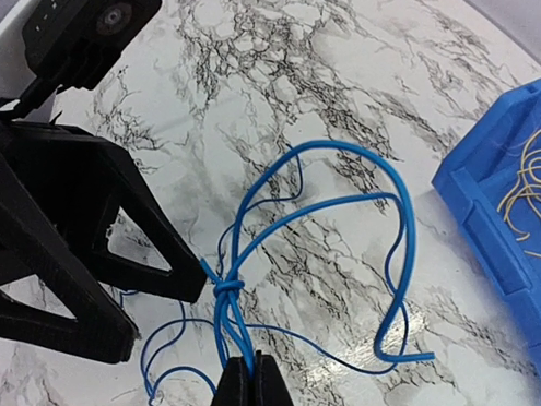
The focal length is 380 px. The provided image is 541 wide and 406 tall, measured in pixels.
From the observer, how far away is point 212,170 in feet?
1.10

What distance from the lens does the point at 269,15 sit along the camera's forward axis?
44.3cm

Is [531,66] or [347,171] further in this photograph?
[531,66]

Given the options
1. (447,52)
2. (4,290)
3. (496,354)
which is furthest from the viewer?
(447,52)

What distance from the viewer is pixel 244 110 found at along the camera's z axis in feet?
1.20

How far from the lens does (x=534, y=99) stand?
0.716 feet

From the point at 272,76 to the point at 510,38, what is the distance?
1.171 feet

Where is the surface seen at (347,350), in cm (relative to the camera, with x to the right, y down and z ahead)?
(5.6, 10.7, 25.6)

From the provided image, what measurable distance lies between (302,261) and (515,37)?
451 mm

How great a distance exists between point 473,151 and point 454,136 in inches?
4.16

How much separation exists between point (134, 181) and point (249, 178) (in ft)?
0.58

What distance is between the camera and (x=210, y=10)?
461mm

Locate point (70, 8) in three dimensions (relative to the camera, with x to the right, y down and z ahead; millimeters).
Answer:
(-64, -63, 99)

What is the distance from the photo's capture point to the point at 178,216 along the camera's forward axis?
1.034 feet

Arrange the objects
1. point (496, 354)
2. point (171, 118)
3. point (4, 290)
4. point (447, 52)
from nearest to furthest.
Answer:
point (496, 354) < point (4, 290) < point (171, 118) < point (447, 52)

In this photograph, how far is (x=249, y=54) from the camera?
1.338 feet

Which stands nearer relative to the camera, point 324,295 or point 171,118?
point 324,295

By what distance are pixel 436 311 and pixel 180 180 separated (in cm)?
24.2

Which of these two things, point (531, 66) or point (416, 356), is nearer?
point (416, 356)

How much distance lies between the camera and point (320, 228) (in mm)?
302

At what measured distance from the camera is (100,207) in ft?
0.52

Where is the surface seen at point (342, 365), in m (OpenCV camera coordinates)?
(0.052, 0.116, 0.251)

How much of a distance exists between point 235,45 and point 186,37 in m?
0.07
